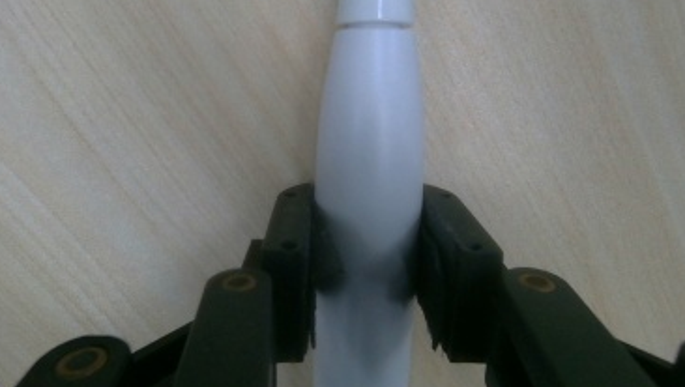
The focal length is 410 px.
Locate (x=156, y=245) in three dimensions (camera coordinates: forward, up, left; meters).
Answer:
(0.114, -0.015, 0.053)

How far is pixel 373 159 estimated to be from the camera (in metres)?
0.080

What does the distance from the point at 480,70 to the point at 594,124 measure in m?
0.036

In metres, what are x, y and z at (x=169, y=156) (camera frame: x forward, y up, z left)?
(0.106, 0.010, 0.046)

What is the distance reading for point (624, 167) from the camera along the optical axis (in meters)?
0.118

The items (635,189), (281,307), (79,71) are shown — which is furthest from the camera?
(635,189)

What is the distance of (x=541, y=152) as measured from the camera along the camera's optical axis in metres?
0.114

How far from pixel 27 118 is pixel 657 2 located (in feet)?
0.532

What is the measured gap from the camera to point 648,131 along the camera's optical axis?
115 mm

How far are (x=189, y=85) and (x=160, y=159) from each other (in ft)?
0.071

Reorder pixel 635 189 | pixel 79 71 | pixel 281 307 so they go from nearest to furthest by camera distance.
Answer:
pixel 281 307, pixel 79 71, pixel 635 189

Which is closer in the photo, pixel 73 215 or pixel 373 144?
pixel 373 144

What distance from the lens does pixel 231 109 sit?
103mm

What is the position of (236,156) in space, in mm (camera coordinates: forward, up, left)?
(108, 10, 28)

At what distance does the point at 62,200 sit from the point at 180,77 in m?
0.048

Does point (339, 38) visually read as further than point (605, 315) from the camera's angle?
No

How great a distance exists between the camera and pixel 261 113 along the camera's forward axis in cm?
10.4

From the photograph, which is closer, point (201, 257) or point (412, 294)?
point (412, 294)

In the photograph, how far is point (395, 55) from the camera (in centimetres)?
7.8

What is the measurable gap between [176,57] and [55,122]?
1.44 inches

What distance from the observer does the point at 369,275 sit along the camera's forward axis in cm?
8.6

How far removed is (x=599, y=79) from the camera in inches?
4.29

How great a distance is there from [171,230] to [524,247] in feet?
0.341
